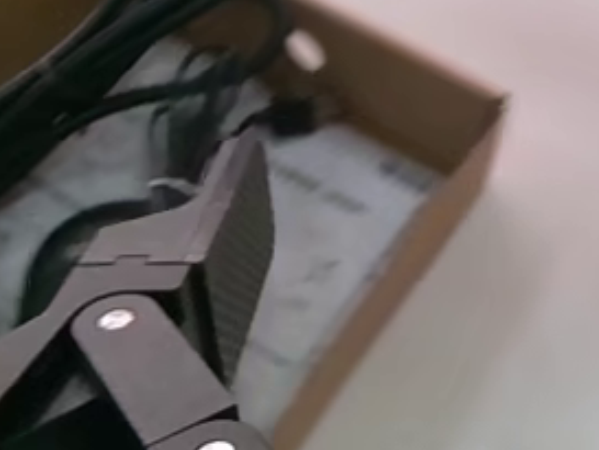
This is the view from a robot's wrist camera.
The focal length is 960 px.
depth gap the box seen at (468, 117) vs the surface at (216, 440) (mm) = 258
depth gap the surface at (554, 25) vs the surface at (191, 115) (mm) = 80
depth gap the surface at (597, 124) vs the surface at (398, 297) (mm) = 56
